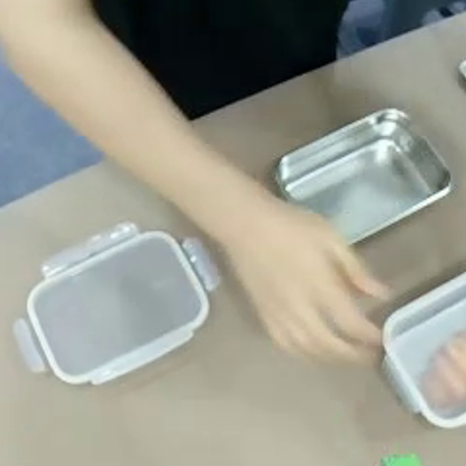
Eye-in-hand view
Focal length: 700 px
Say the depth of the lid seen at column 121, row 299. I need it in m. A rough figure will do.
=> 0.78 m.
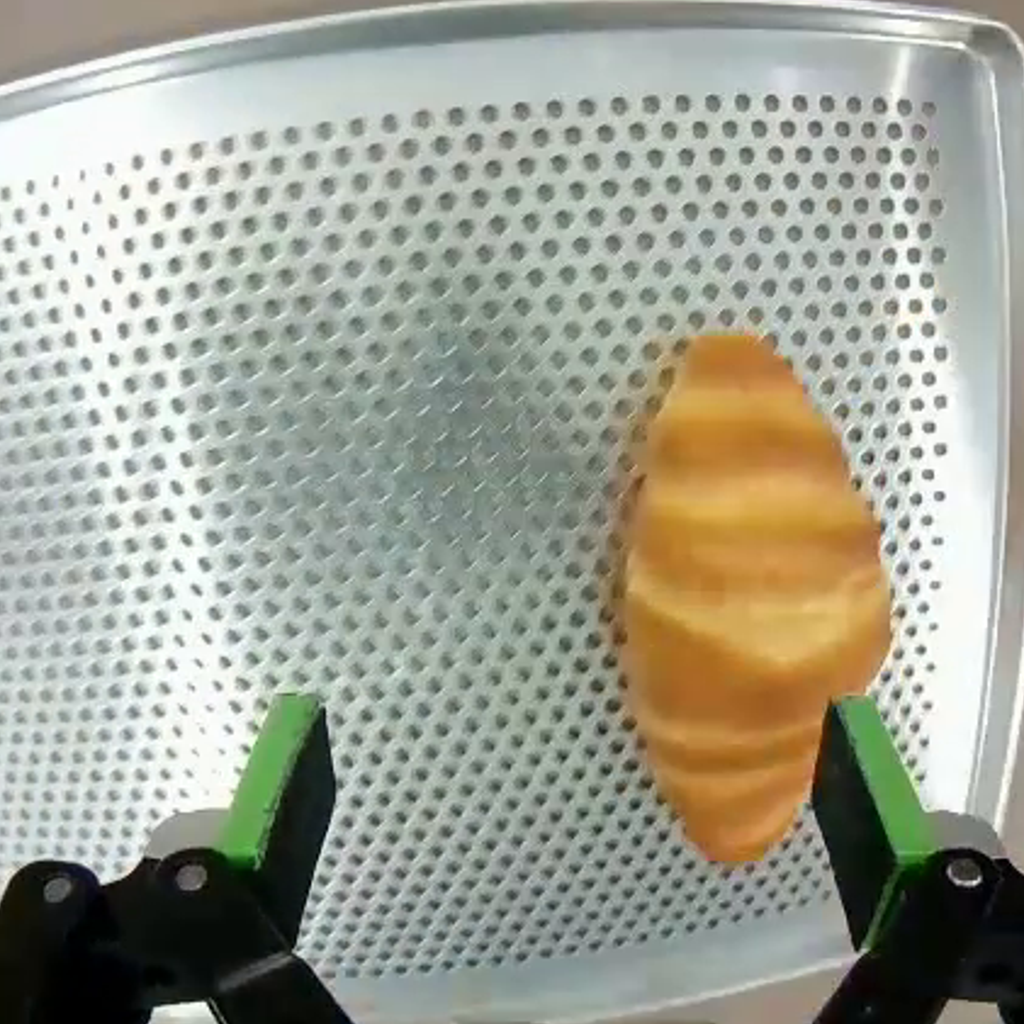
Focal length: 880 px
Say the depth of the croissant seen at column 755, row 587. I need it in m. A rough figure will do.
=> 0.19 m.
